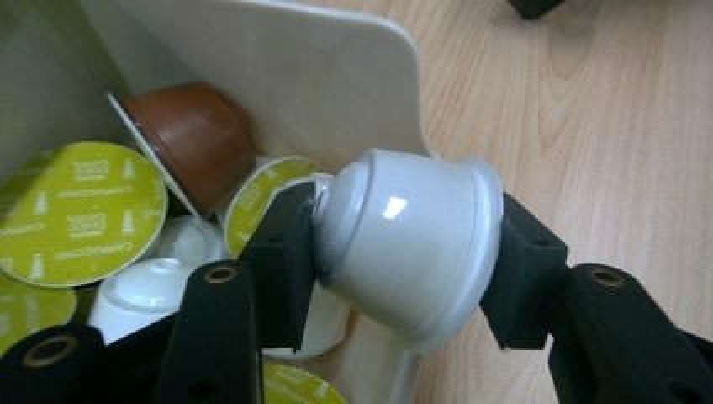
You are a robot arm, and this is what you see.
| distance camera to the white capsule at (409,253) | 7.4cm |
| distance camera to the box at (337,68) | 10.2cm |
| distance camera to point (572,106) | 19.2cm |
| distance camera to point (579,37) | 20.7cm |
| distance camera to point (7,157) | 12.0cm |
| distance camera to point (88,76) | 13.4cm |
